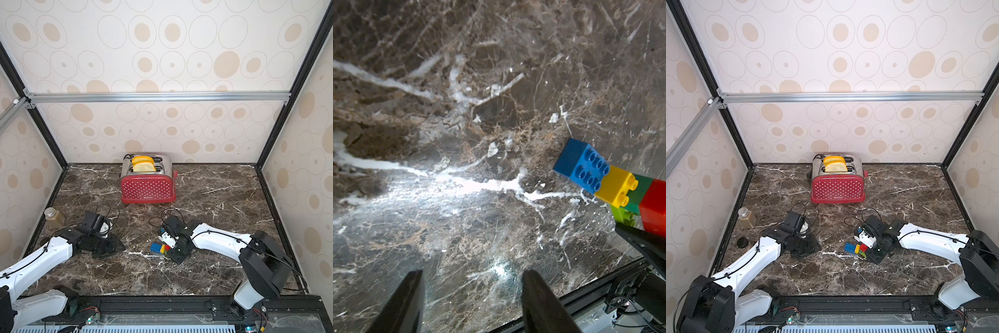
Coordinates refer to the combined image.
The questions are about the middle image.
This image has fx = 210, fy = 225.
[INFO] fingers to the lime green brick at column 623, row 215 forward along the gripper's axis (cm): 12
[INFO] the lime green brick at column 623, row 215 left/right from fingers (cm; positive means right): +16
